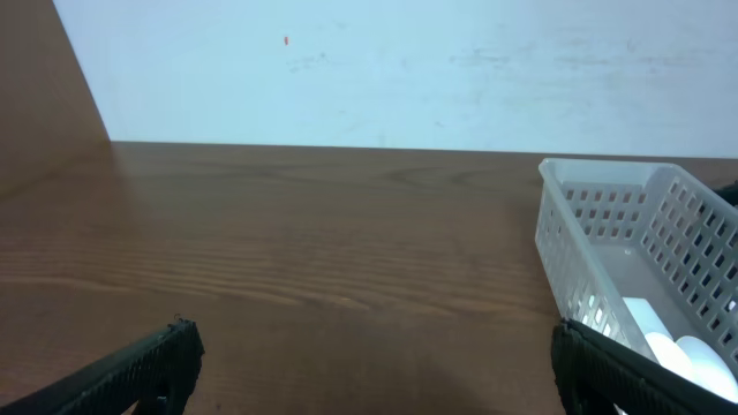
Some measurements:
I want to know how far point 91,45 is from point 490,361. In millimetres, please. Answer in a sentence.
It comes to 697 millimetres.
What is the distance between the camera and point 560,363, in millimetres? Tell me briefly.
Maybe 91 millimetres.
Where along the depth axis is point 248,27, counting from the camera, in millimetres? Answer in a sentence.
It's about 532 millimetres away.
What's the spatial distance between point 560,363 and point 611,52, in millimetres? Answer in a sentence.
I'd say 554 millimetres.
